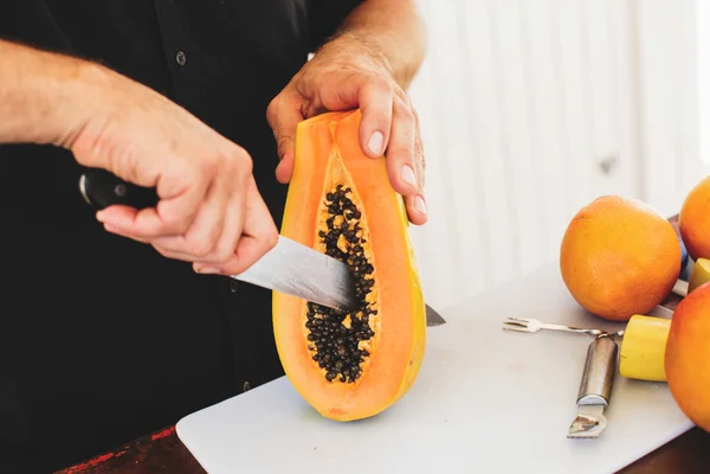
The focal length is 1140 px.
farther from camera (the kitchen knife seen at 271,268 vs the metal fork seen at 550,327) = metal fork
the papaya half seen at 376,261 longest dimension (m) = 0.210
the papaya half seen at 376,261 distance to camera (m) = 0.779
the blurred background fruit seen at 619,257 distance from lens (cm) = 79.2
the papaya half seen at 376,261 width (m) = 0.098
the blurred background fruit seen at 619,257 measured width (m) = 0.086
